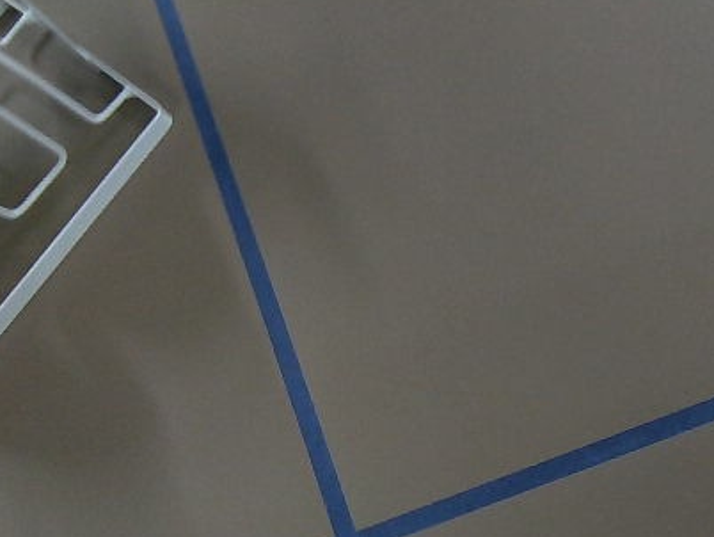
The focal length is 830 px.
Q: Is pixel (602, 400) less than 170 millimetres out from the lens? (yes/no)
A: No.
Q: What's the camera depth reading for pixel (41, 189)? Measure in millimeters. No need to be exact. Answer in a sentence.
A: From where the picture was taken, pixel (41, 189) is about 443 millimetres away.
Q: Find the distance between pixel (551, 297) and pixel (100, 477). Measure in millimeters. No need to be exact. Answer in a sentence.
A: The Euclidean distance from pixel (551, 297) to pixel (100, 477) measures 232 millimetres.
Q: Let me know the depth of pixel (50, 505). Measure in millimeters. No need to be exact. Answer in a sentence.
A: Pixel (50, 505) has a depth from the camera of 407 millimetres.
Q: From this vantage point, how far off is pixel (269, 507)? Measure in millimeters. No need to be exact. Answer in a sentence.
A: The distance between the lens and pixel (269, 507) is 384 millimetres.
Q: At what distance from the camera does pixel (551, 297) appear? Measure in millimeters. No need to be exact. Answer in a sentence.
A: The distance between the lens and pixel (551, 297) is 380 millimetres.
